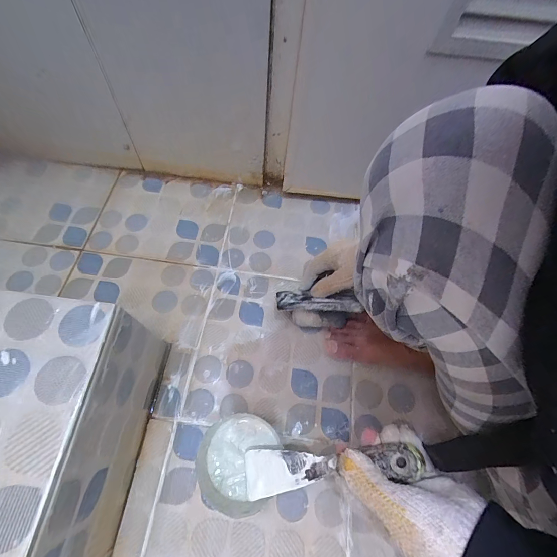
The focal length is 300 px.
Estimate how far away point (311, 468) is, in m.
0.305
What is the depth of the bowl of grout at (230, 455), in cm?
38.6
